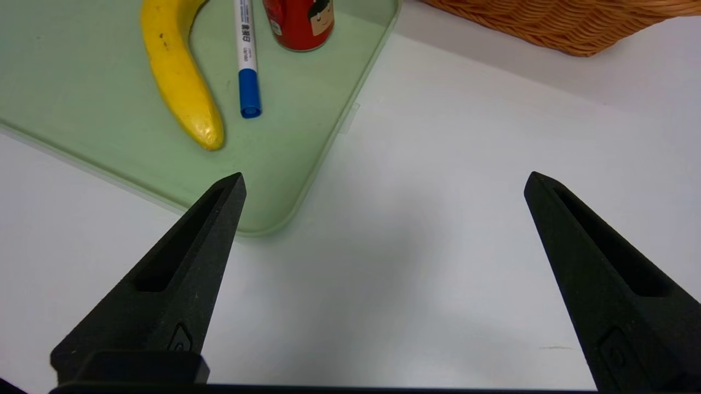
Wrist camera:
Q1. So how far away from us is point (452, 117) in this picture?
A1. It's 29.3 cm away.

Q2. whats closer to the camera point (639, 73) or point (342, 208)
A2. Point (342, 208), by the look of it.

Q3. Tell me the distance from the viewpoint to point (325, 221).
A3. Close to 26.2 cm.

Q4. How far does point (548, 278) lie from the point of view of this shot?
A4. Close to 24.9 cm.

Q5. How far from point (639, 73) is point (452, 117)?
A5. Roughly 17.7 cm.

